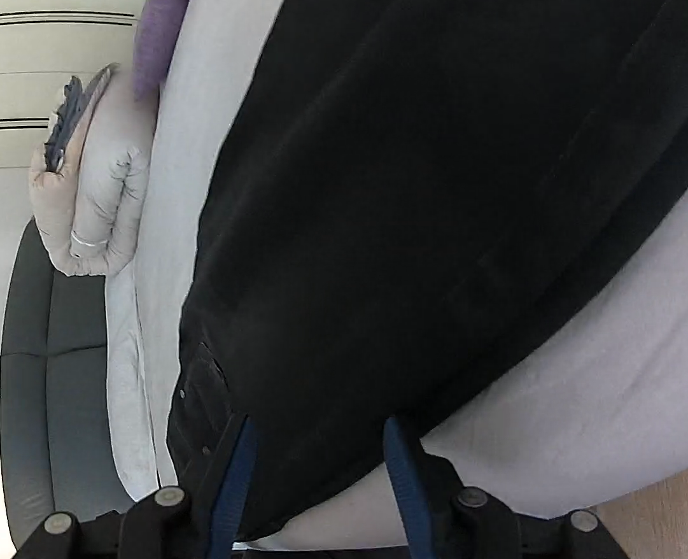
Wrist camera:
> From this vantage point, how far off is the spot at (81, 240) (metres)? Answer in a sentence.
The distance between the lens and the spot at (81, 240) is 1.079 m.
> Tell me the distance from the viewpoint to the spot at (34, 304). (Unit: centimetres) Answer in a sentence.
The range from the camera to the spot at (34, 304) is 135.3 cm.
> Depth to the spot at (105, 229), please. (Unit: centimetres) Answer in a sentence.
The spot at (105, 229) sits 109.4 cm from the camera.
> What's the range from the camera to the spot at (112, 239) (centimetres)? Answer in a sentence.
The z-distance from the camera to the spot at (112, 239) is 115.0 cm.
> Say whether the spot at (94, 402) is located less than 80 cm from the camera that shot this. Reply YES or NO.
NO
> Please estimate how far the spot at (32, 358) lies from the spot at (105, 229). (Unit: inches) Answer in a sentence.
The distance of the spot at (32, 358) from the spot at (105, 229) is about 30.2 in.
